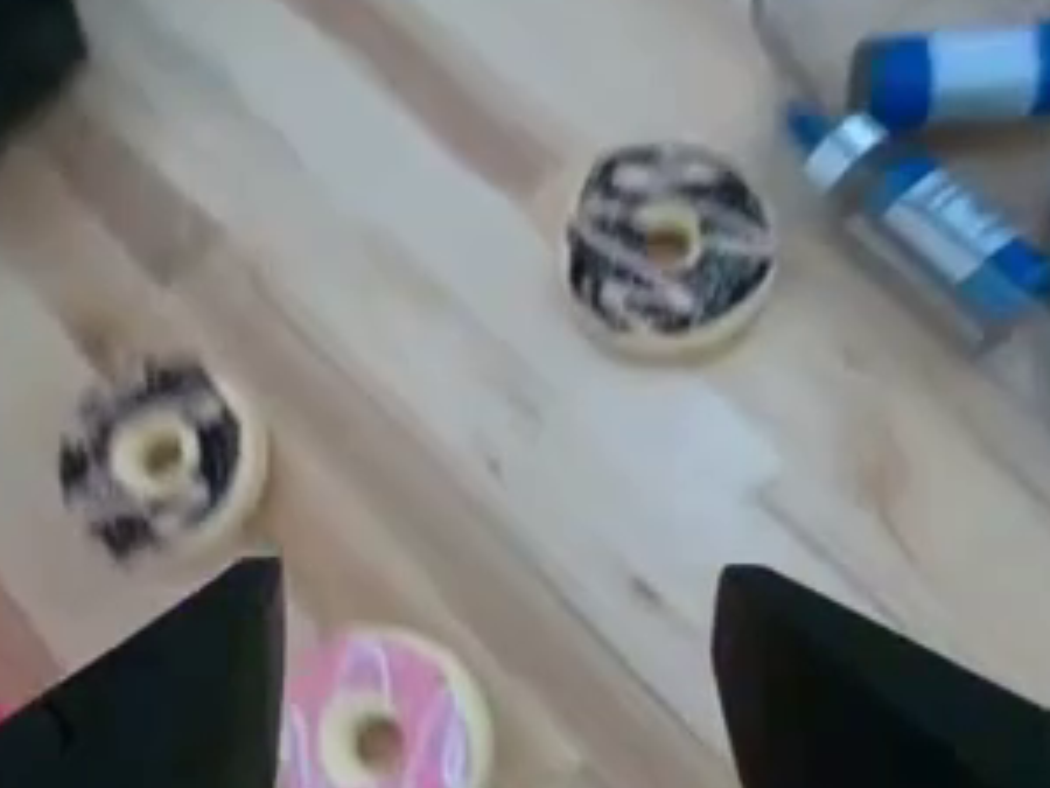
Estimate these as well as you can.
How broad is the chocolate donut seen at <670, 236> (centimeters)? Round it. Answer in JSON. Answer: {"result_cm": 8}
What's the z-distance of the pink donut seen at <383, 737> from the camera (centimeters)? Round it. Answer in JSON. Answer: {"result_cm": 41}
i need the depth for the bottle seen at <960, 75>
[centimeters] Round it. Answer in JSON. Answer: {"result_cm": 42}
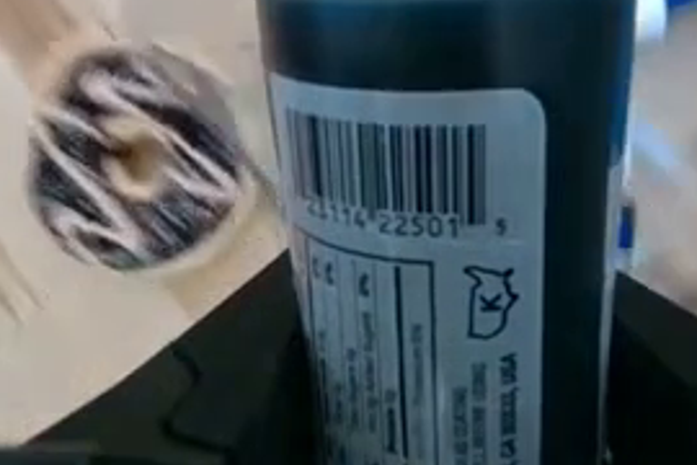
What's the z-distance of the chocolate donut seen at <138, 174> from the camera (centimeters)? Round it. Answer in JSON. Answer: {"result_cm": 28}
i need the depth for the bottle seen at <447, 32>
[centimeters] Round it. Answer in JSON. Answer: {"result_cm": 6}
